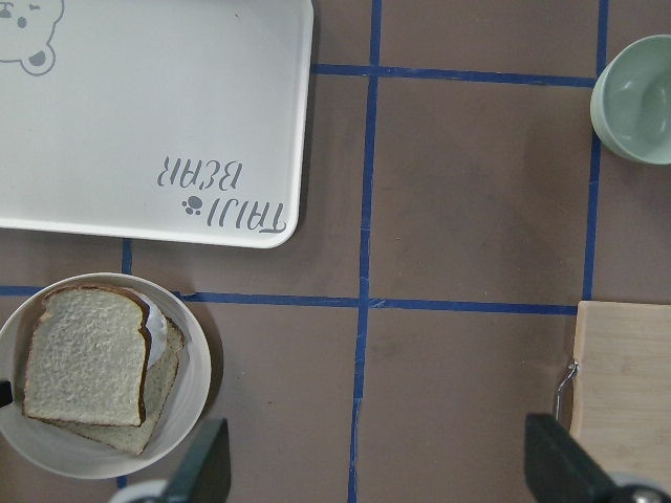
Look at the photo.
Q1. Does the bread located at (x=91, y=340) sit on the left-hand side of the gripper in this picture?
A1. Yep

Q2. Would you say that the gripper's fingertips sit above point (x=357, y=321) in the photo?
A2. Nope

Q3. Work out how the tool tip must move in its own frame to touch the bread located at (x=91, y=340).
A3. 24.7 centimeters left / 5.4 centimeters down / 29.8 centimeters forward

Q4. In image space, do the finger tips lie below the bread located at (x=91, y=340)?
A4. Yep

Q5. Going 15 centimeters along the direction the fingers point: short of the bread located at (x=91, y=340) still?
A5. Yep

